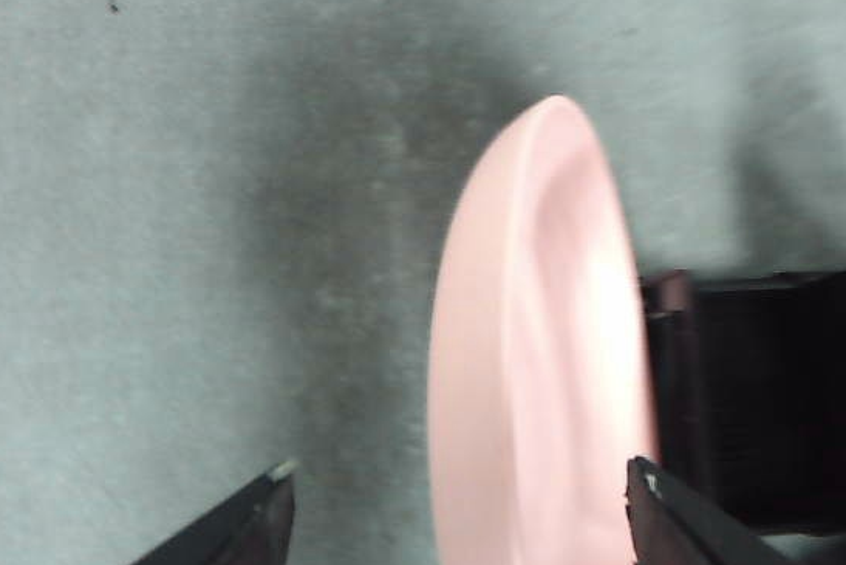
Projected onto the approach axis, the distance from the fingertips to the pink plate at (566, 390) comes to 13.2cm.
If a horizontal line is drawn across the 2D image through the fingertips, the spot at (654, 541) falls below it.
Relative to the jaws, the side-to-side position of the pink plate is 3.8cm right.
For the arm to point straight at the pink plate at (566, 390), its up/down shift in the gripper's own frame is 4.9cm down.
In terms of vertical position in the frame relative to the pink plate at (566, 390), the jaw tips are further down.
